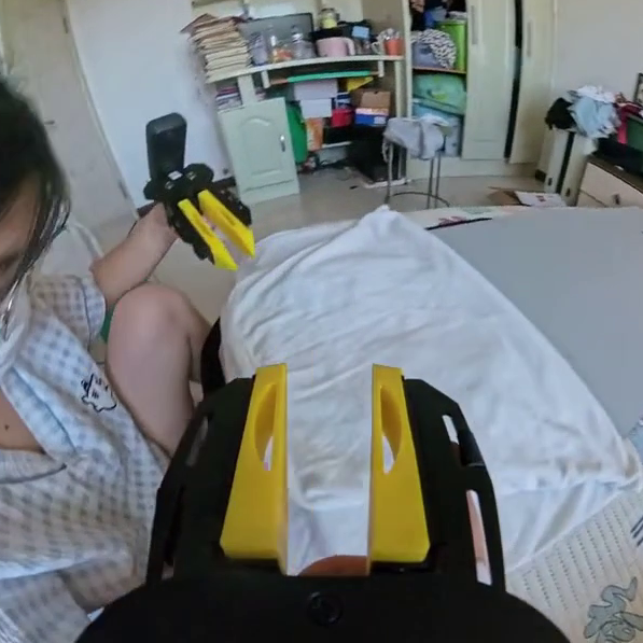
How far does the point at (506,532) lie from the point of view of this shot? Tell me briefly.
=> Approximately 177 mm.
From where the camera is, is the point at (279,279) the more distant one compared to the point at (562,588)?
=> yes
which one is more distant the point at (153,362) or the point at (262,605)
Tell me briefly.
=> The point at (153,362), it's more distant.
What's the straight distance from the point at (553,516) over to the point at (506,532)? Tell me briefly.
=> approx 48 mm
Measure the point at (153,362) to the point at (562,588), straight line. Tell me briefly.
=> My estimate is 533 mm.
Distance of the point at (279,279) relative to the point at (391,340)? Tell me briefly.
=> Estimated: 181 mm.
